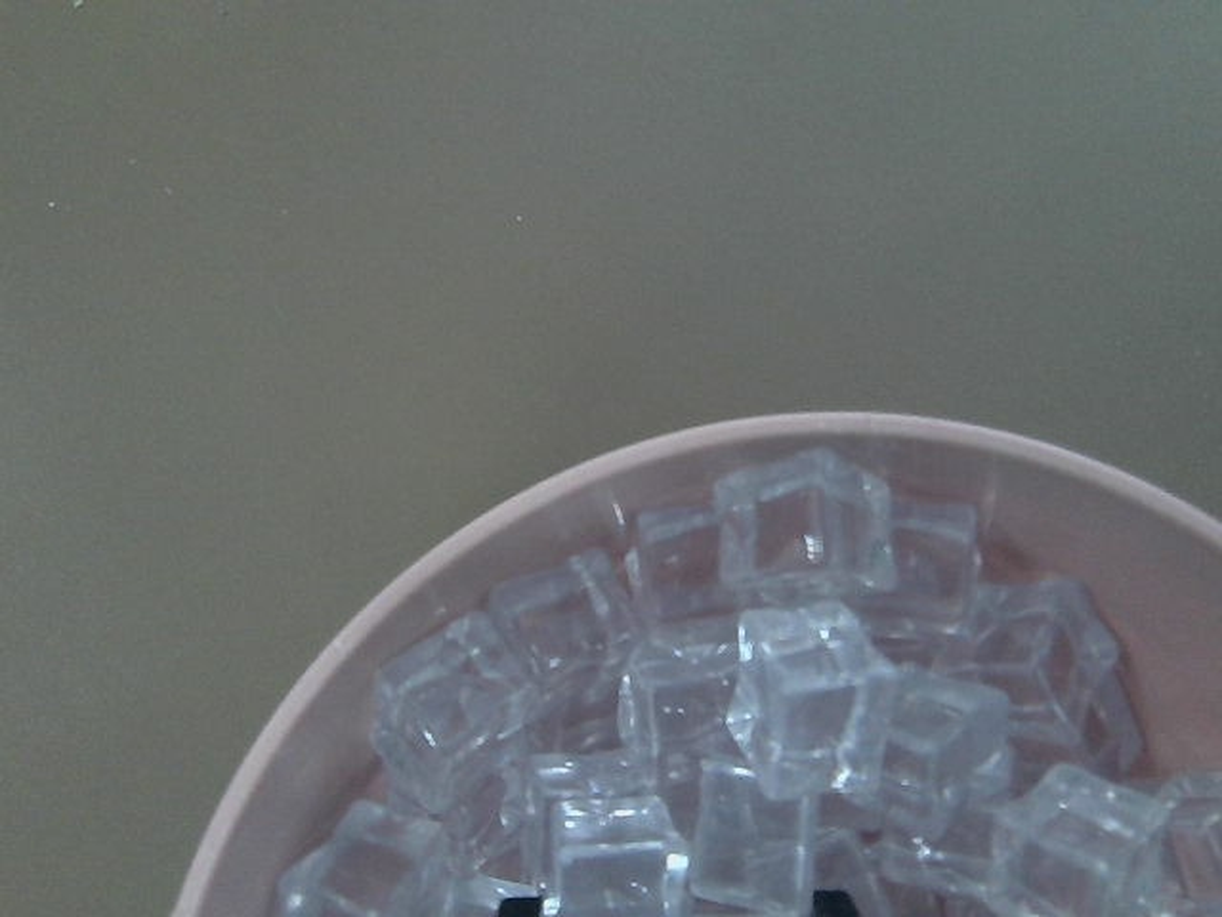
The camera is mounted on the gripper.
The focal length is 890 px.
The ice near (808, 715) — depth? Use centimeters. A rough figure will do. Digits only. 16
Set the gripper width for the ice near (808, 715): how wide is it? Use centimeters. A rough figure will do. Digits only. 3
